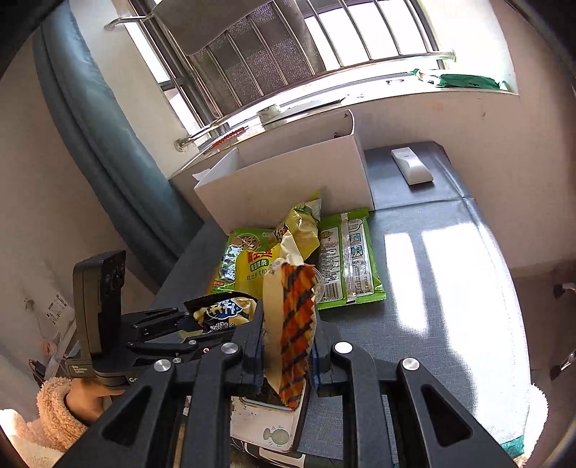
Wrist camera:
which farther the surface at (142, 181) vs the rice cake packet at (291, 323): The surface at (142, 181)
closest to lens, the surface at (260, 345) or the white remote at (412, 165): The surface at (260, 345)
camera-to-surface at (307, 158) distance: 27.3cm
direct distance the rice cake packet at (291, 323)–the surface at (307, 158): 24.5cm
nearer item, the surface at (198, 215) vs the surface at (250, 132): The surface at (250, 132)
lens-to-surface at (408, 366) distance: 6.2cm
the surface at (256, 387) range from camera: 6.6cm
